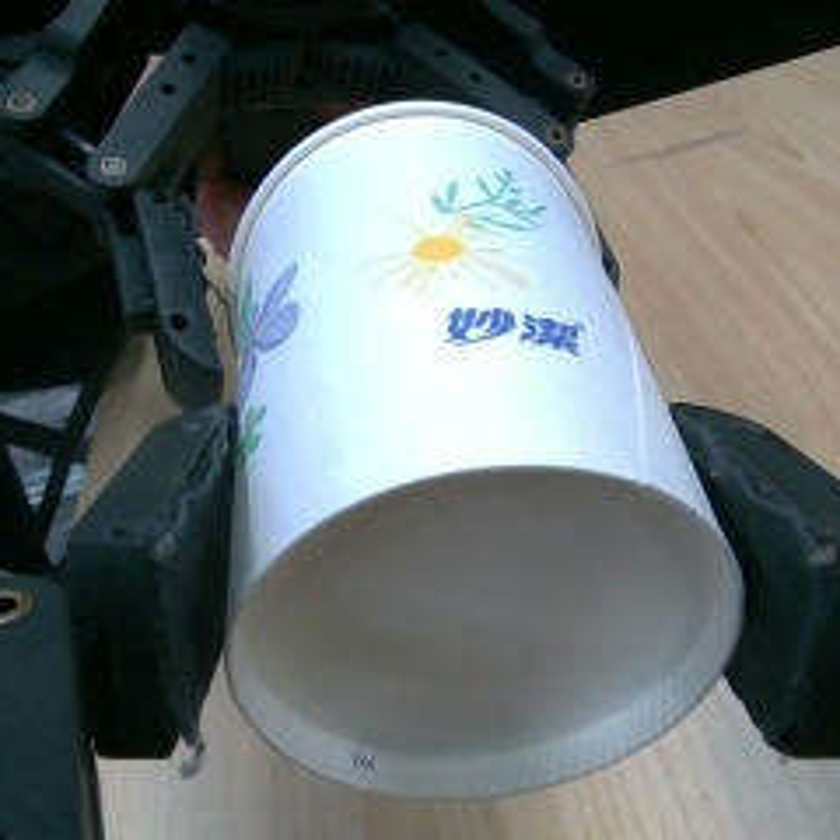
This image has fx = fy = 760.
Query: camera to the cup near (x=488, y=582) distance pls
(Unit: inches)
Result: Approx. 2.9 in
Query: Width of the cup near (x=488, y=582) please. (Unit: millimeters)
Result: Approx. 46 mm
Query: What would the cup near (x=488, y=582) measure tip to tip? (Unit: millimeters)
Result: Approx. 89 mm
